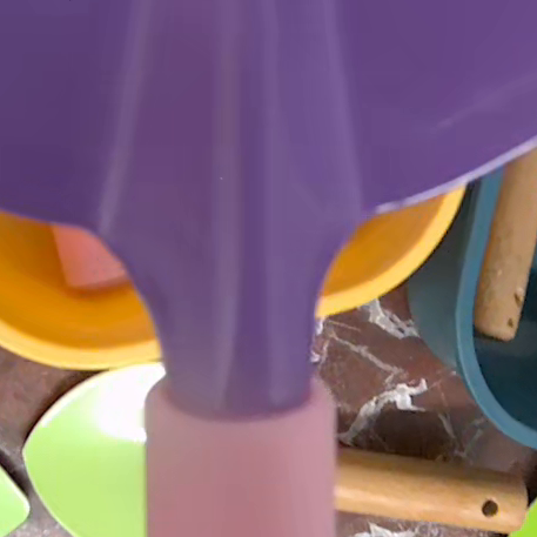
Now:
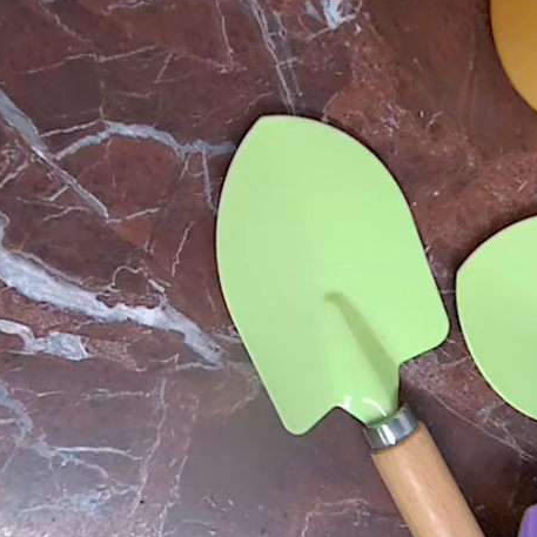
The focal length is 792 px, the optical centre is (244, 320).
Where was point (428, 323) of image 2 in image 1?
[4, 506]
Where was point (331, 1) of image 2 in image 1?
out of view
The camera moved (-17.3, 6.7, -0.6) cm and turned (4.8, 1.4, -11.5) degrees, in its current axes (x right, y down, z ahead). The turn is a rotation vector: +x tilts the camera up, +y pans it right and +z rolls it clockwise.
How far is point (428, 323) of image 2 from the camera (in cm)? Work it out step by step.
Same point in image 1: (4, 506)
Lens distortion: small, but non-square pixels can throw off triangulation
Depth: about 28.7 cm
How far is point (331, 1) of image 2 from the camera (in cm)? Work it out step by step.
Same point in image 1: out of view, so can't triangulate
Depth: about 26.1 cm
